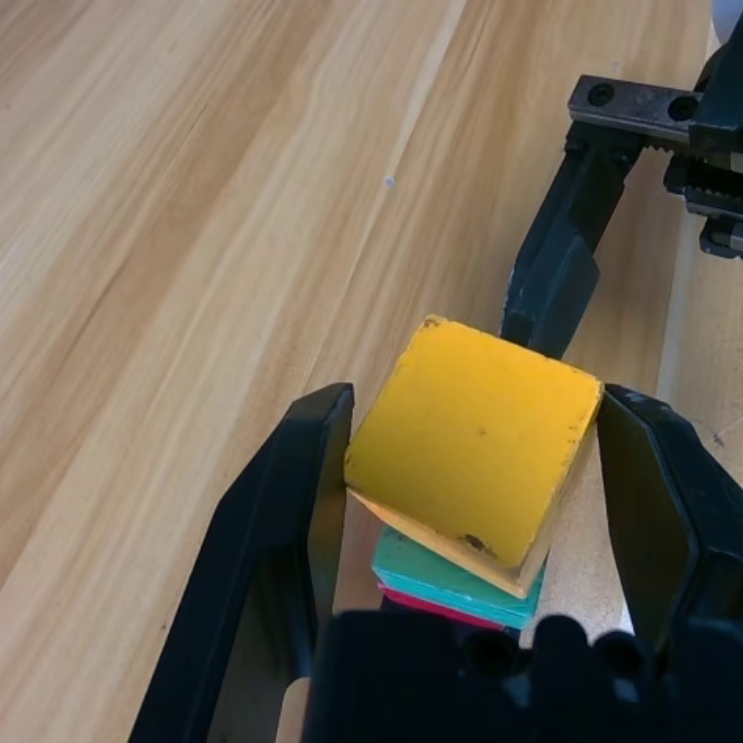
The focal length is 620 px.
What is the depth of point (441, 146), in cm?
32.6
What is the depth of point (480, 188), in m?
0.313
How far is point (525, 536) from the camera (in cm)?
10.6
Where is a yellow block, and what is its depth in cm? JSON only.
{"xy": [477, 438], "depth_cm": 11.6}
